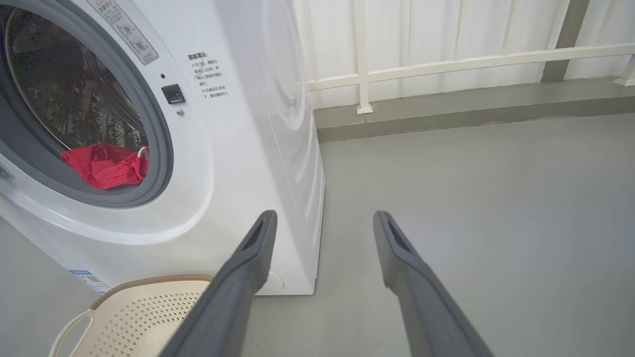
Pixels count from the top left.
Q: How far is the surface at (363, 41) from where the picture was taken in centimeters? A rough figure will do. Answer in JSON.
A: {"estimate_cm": 87}
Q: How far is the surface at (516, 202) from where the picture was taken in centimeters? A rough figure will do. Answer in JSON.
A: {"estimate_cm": 60}
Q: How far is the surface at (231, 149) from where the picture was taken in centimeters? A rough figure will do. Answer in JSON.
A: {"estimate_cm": 30}
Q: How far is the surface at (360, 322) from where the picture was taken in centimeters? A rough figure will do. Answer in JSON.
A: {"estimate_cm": 45}
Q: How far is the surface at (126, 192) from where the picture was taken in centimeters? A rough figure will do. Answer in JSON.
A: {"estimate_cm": 40}
